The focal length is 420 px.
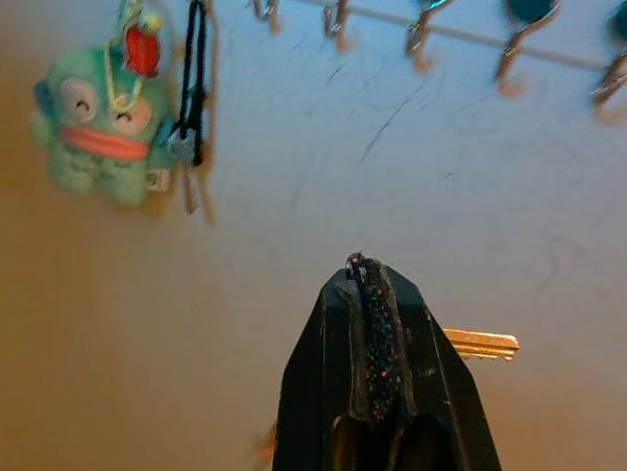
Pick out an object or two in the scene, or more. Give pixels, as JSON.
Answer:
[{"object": "brass key", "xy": [482, 345]}]

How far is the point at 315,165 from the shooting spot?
236mm

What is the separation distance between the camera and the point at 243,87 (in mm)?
240

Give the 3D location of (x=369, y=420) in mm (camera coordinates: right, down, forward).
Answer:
(9, 29, 67)

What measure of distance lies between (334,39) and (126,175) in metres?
0.15

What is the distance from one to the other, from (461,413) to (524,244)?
15.8 centimetres

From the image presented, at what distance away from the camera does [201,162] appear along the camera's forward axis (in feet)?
0.86

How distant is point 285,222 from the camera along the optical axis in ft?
0.83

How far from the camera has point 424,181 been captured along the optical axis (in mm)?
213

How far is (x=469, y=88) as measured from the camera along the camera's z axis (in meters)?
0.19

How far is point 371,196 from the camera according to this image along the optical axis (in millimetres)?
227

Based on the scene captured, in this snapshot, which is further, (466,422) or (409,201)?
(409,201)

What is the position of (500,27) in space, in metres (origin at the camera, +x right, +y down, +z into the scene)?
(0.081, -0.090, 0.178)

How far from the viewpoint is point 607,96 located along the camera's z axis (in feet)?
0.56

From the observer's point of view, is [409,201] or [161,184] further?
[161,184]

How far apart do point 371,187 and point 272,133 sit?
6.6cm

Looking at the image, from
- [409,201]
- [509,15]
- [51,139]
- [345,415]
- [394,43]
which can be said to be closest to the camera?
[345,415]

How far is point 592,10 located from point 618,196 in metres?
0.08
